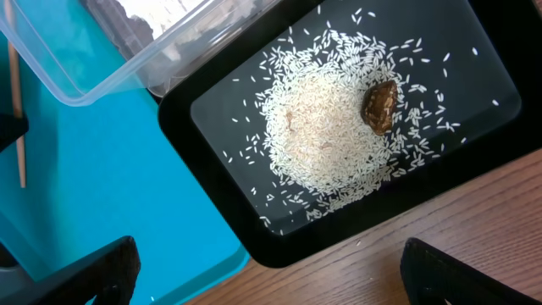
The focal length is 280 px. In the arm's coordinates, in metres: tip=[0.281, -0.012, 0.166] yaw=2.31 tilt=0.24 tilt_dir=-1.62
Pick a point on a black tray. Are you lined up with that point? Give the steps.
Black tray: pixel (511, 21)
Where the gripper would land: (301, 143)
Gap right in the image ≈ 0.145 m
Gap up in the image ≈ 0.098 m
Image right, in the arm's axes = (cos(yaw), sin(yaw)) = (cos(2.31), sin(2.31)) = (-0.674, 0.739)
Image up, in the arm's axes = (-sin(yaw), cos(yaw)) = (-0.739, -0.674)
Move = gap right × image right + gap up × image up = 0.145 × (-0.674, 0.739) + 0.098 × (-0.739, -0.674) = (-0.170, 0.041) m
New position = tip + move = (0.281, -0.012) + (-0.170, 0.041) = (0.111, 0.029) m
Length of the move = √((-0.170)² + 0.041²) = 0.175 m
Lined up (within 0.02 m)? 0.175 ≥ 0.02, so no
